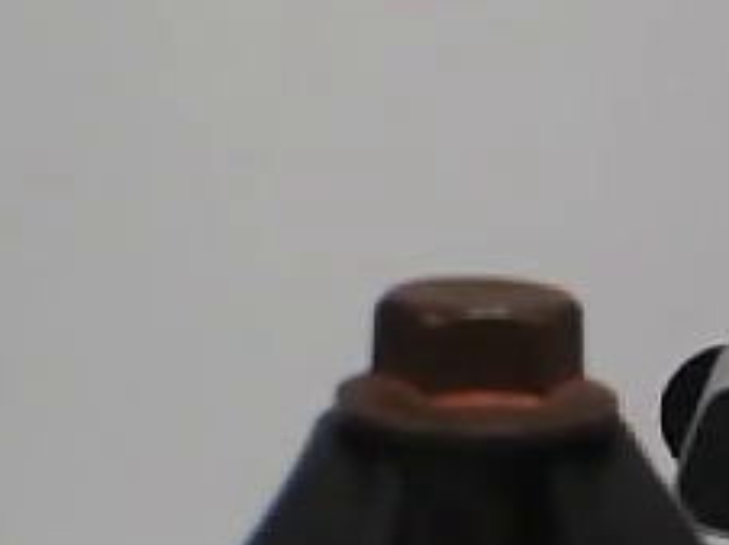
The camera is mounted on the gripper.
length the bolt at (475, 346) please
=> 1.4 centimetres
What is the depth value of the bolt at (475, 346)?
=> 10.7 centimetres
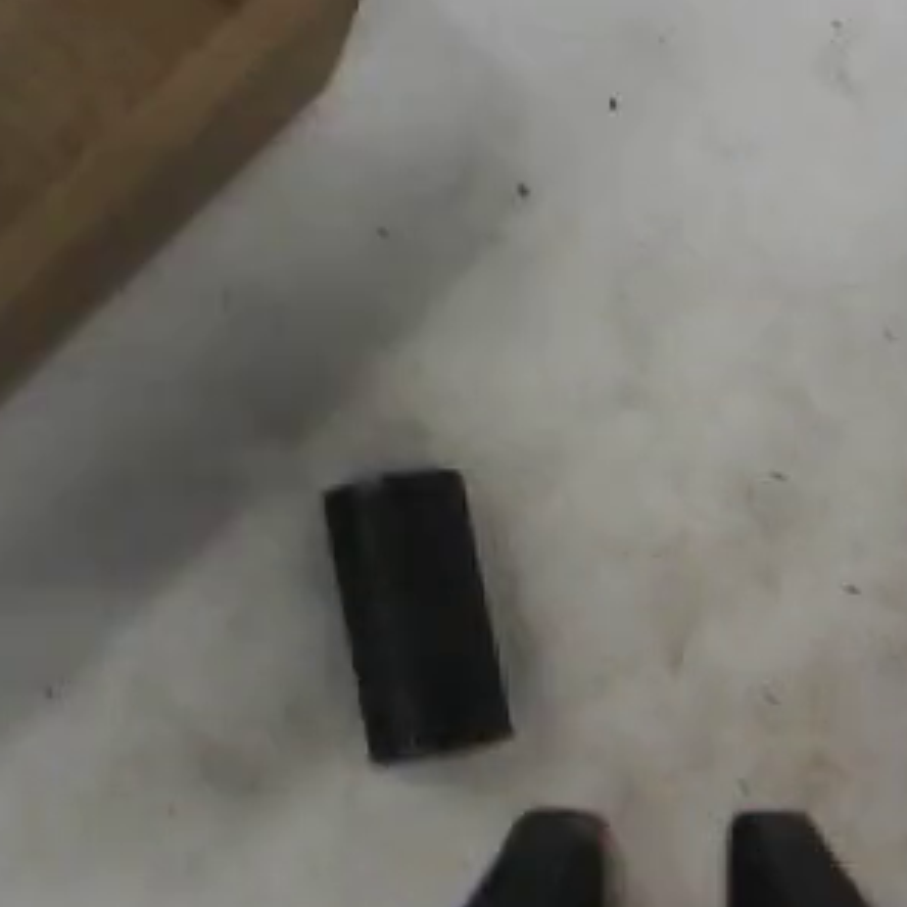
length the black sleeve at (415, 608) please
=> 3.8 centimetres
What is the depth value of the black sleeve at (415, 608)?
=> 19.9 centimetres
